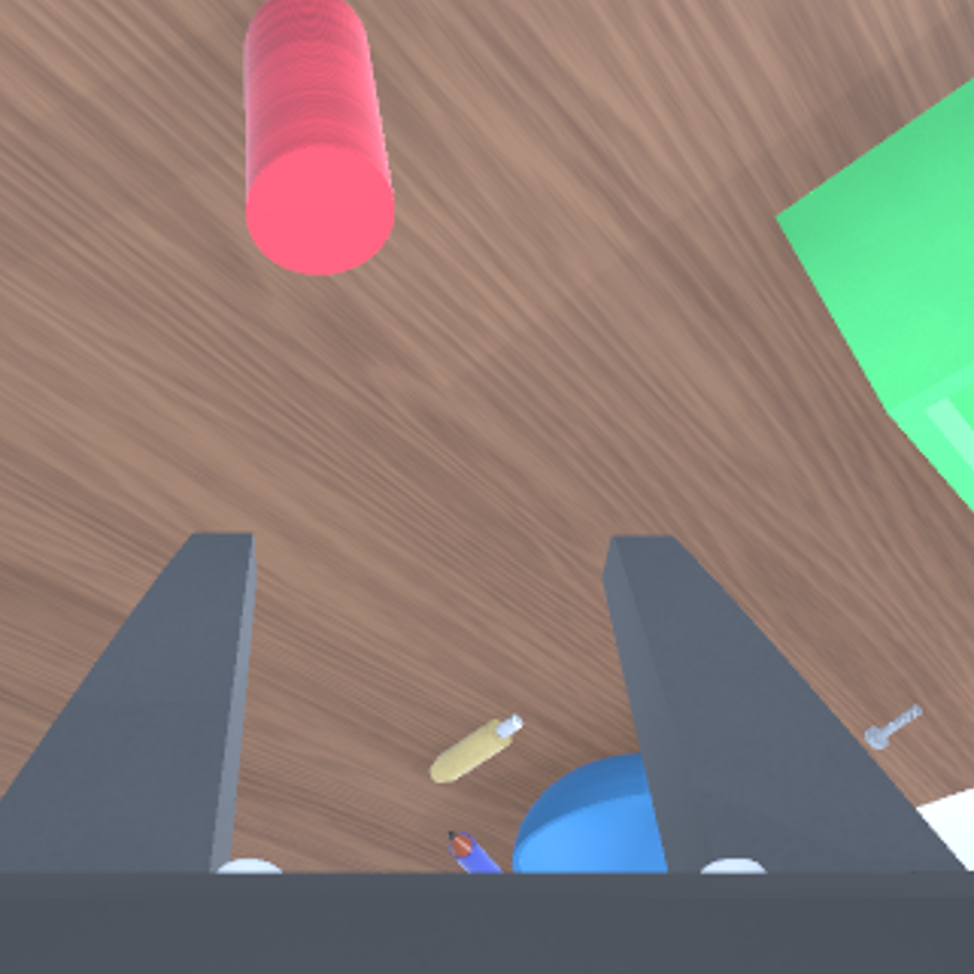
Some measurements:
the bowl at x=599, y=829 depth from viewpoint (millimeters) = 491
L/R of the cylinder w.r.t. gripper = left
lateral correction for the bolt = right
